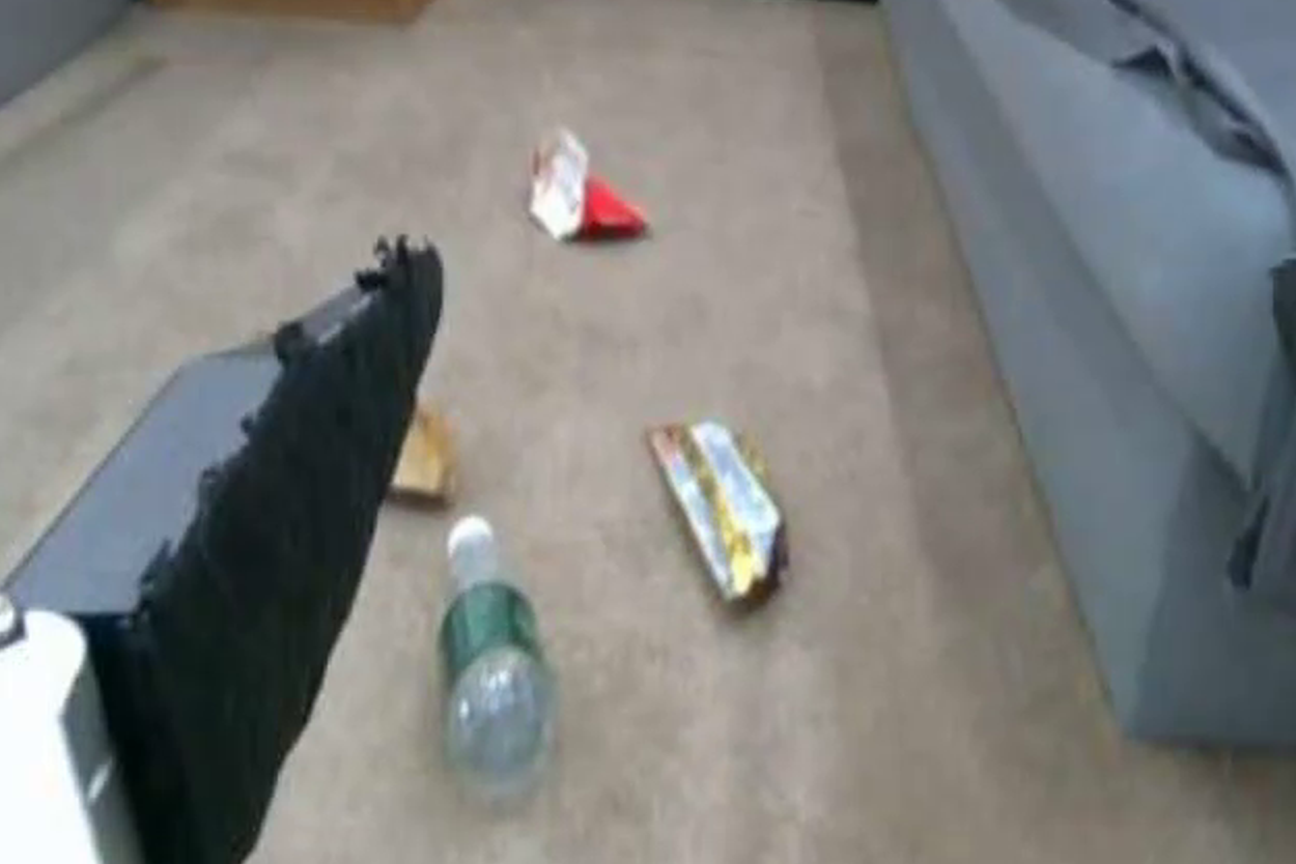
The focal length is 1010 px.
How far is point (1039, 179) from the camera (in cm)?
81.4
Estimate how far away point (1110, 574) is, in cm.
67.3
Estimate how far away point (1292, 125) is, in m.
0.540
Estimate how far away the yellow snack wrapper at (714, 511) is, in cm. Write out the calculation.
Real size ~ 6.6 cm
Edges: (685, 525), (768, 486)
Size in pixels = sqrt((768 - 685)**2 + (525 - 486)**2) = 92 px
Depth = focal length * real size / size in pixels = 1010 * 6.6 / 92 = 72.5 cm
